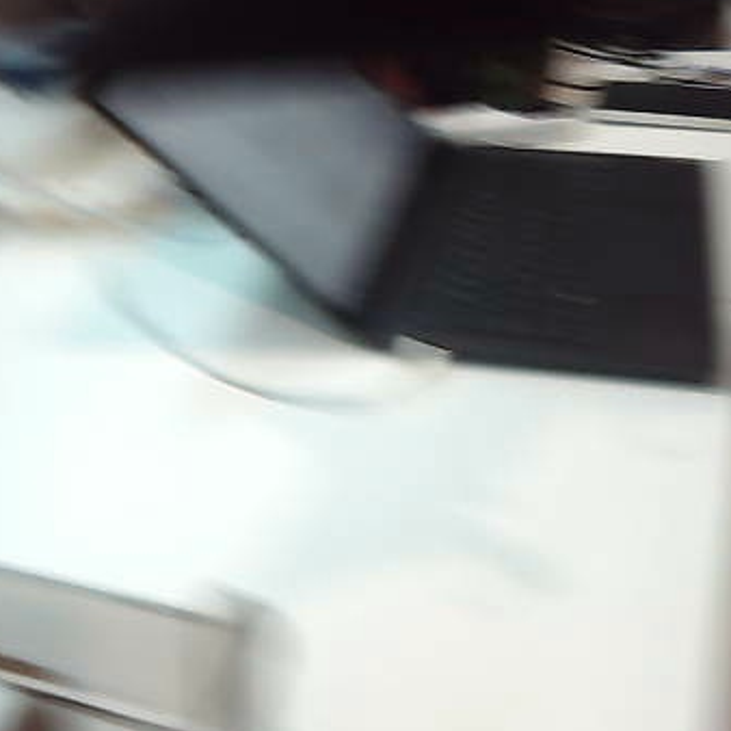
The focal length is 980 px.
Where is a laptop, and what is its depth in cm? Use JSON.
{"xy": [559, 260], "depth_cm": 69.0}
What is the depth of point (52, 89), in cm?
88.3
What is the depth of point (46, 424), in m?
0.575
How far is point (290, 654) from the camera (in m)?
0.437
